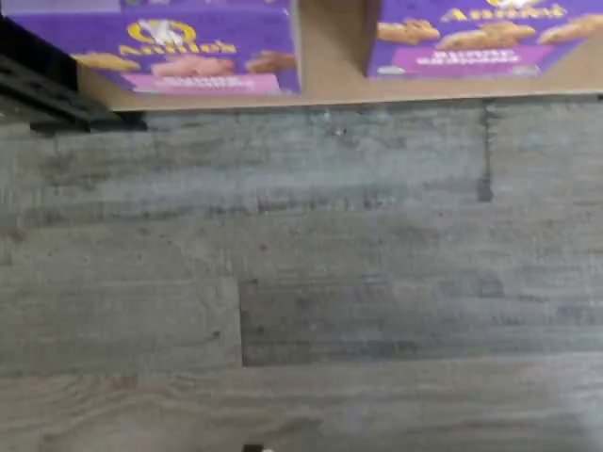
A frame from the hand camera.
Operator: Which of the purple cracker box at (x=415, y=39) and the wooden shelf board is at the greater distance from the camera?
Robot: Given the purple cracker box at (x=415, y=39) and the wooden shelf board, the farther one from the lens is the wooden shelf board.
